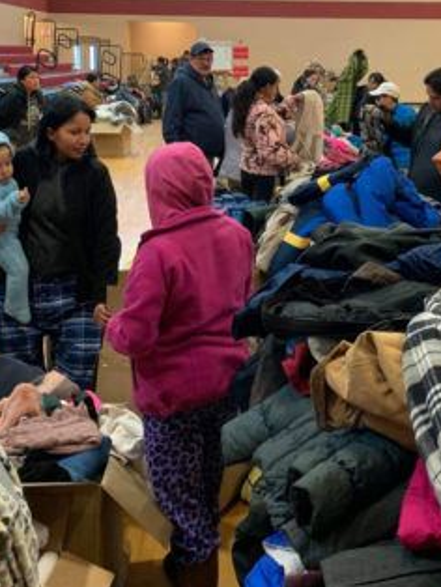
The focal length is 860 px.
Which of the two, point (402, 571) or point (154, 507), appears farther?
point (154, 507)

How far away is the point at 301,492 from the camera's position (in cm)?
138

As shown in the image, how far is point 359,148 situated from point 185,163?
318cm

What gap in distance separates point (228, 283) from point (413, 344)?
115 cm

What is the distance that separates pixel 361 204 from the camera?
10.1 feet

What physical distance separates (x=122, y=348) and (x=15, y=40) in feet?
51.5

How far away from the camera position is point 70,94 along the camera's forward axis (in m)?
3.19

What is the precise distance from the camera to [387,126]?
4899 mm

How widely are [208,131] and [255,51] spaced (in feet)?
46.6

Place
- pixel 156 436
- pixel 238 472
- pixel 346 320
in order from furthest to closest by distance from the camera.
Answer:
pixel 238 472
pixel 156 436
pixel 346 320

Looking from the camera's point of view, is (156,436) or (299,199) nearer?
(156,436)

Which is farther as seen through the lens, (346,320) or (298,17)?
(298,17)

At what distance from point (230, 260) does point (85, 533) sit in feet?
2.68

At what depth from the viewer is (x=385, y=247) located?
72.0 inches

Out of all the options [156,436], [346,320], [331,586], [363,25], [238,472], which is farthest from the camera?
[363,25]

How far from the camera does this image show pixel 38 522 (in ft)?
7.81

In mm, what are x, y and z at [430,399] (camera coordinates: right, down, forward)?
(310, 153, 1276)

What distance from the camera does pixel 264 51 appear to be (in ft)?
63.4

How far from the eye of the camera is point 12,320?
331cm

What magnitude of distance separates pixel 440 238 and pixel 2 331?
78.4 inches

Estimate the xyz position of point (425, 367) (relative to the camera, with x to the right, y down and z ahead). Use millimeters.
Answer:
(311, 110, 1312)

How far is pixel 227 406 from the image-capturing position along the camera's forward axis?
258cm

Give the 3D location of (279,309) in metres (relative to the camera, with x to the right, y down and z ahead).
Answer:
(0.12, 0.03, 1.76)
